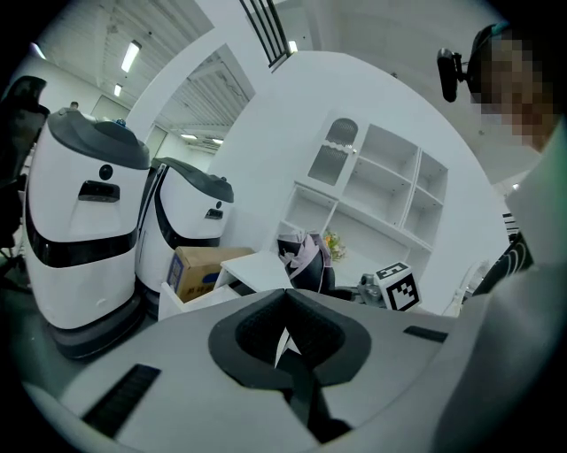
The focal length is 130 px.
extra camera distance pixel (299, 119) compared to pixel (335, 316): 1077 mm.
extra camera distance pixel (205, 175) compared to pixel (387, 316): 669 mm.
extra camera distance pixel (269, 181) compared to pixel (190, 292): 614 mm.
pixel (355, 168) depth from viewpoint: 889 mm.
